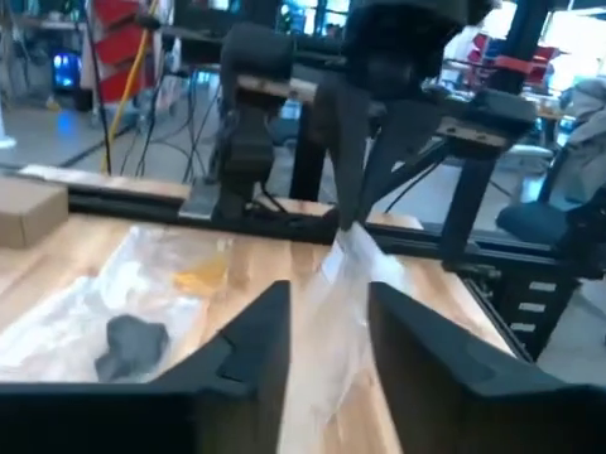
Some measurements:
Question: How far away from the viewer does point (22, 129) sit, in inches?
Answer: I'd estimate 136.0 inches.

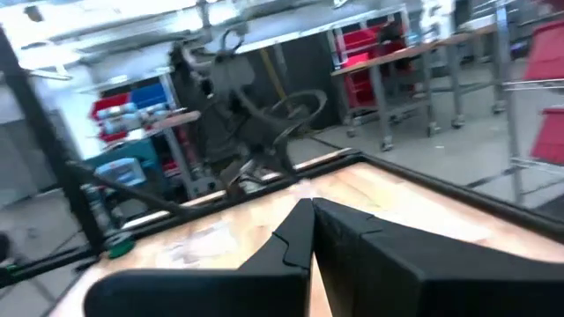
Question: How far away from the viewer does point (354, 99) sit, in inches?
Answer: I'd estimate 173.3 inches.

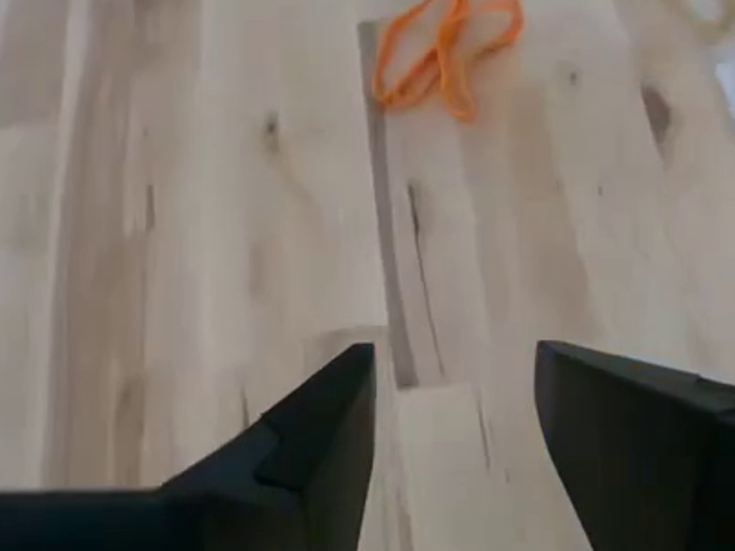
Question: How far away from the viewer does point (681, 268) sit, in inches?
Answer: I'd estimate 9.6 inches.

